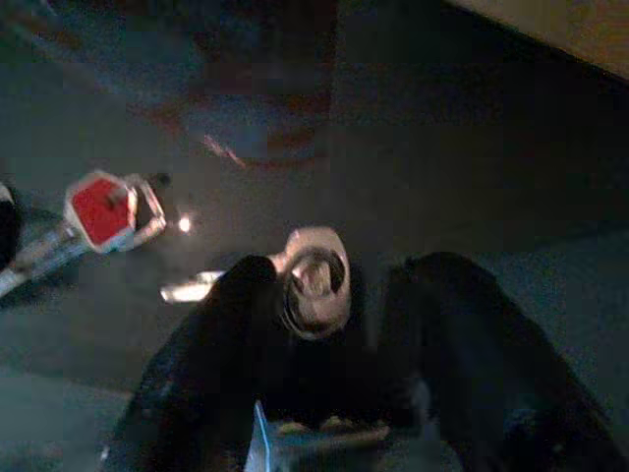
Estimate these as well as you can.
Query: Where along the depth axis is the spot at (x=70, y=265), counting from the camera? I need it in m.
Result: 0.113 metres
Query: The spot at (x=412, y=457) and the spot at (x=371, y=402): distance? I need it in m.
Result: 0.017 metres
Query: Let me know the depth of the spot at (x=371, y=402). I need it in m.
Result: 0.105 metres
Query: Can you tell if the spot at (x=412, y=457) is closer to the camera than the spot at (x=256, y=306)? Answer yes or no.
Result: No
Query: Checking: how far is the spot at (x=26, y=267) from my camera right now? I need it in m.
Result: 0.112 metres
